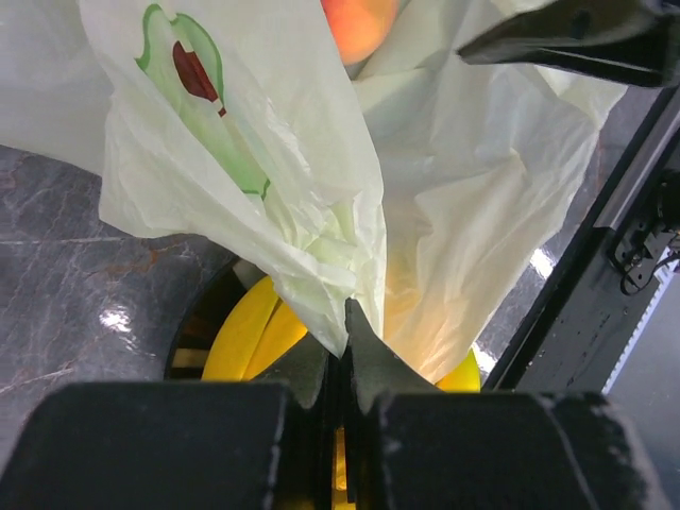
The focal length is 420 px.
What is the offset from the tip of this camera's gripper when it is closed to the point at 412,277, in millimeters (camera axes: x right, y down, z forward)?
(45, -5, 123)

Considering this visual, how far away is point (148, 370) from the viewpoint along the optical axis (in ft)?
0.870

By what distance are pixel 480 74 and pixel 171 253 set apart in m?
0.229

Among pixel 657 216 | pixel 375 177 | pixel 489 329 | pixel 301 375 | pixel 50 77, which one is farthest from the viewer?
pixel 657 216

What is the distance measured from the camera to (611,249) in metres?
0.435

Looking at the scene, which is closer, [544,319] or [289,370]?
[289,370]

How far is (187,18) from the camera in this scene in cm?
12.8

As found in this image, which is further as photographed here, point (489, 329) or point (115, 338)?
point (489, 329)

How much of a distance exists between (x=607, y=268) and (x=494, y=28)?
1.233ft

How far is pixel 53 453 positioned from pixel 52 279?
0.256m

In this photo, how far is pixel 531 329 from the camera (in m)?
0.412

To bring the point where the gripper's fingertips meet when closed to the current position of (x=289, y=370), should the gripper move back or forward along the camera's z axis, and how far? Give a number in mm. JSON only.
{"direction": "back", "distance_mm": 65}

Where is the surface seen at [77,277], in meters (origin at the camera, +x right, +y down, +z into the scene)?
(-0.159, 0.013, 0.244)

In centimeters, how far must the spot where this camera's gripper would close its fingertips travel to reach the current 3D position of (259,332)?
9.2

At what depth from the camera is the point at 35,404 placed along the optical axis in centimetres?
24.2

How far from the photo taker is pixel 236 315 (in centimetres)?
24.0

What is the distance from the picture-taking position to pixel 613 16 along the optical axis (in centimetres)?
10.6

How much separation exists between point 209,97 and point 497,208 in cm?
19.2

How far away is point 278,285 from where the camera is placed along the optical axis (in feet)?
0.381

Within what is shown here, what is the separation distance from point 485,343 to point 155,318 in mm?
278

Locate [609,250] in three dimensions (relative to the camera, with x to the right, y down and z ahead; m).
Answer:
(0.278, -0.007, 0.436)

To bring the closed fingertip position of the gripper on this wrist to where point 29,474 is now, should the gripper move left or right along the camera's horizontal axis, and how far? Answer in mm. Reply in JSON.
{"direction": "left", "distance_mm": 21}

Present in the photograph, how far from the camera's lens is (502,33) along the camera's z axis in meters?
0.148

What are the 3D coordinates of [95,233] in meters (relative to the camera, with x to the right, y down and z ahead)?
(-0.149, -0.014, 0.245)

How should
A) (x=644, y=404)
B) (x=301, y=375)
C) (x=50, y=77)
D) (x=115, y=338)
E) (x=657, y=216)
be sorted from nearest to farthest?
(x=301, y=375), (x=50, y=77), (x=115, y=338), (x=657, y=216), (x=644, y=404)

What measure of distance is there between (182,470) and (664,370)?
2.096 ft
